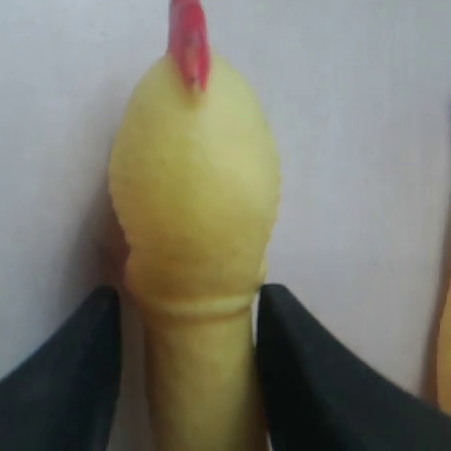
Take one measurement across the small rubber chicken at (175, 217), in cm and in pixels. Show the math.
True span ≈ 3.3 cm
Endpoints: (117, 217), (276, 217)
Span in pixels = 276 − 117 = 159 px
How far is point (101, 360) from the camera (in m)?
0.10
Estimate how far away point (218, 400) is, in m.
0.10
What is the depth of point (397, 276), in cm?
18.5
